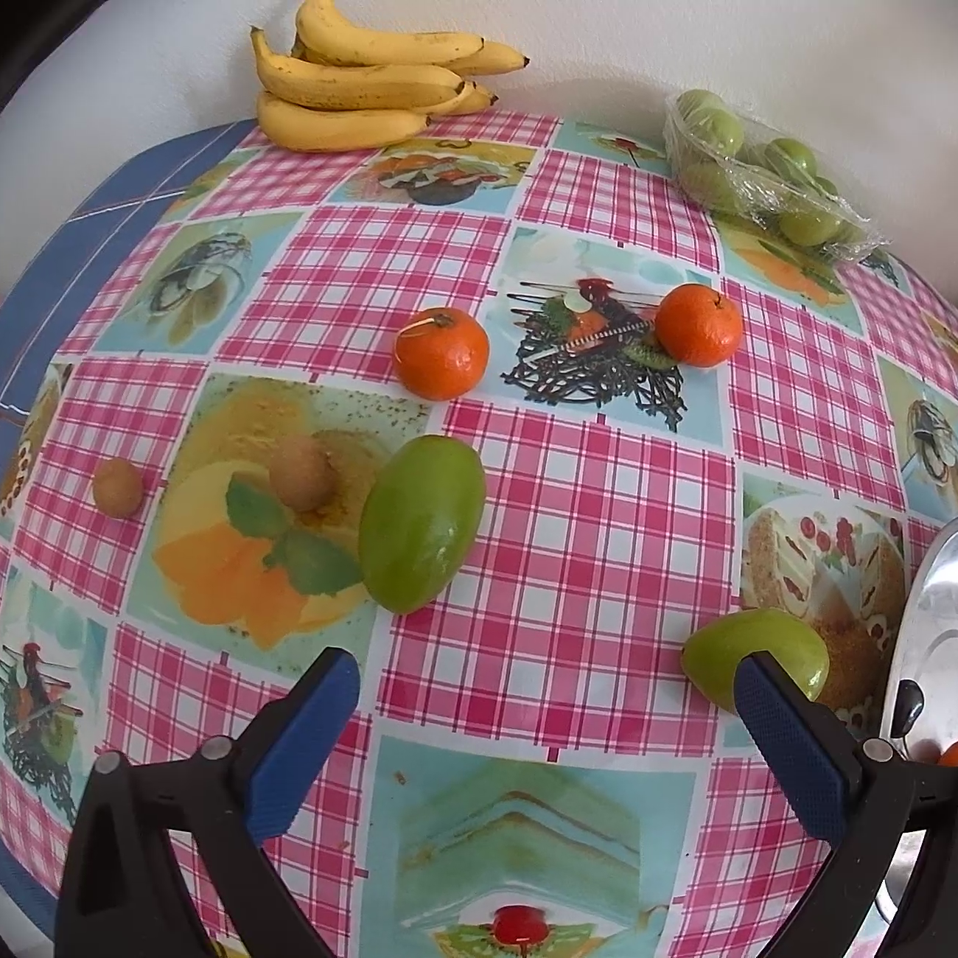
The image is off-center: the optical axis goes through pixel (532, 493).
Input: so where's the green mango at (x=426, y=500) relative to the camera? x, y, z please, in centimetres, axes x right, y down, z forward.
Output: (-3.4, -0.5, 12.9)
